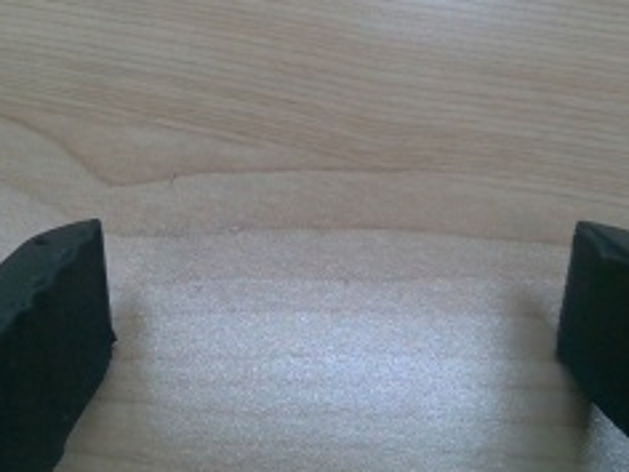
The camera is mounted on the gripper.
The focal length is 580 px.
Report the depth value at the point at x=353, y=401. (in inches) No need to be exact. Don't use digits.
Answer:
four inches
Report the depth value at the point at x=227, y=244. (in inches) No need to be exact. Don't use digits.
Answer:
four inches
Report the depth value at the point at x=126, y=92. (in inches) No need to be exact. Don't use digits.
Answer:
five inches
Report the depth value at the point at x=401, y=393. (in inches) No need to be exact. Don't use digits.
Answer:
four inches
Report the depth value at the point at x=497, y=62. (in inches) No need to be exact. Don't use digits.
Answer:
five inches
